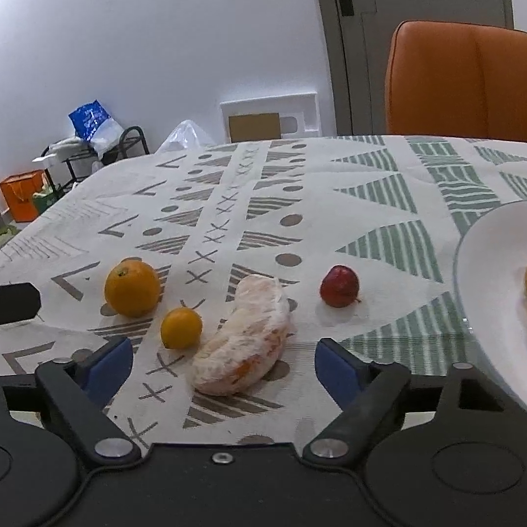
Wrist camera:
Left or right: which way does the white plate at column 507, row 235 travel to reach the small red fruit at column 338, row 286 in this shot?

Left

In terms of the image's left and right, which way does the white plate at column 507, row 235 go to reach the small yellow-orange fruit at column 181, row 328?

Left

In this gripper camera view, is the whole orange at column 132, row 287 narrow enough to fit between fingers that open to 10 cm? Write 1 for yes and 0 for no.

1

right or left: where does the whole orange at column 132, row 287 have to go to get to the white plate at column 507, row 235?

Right

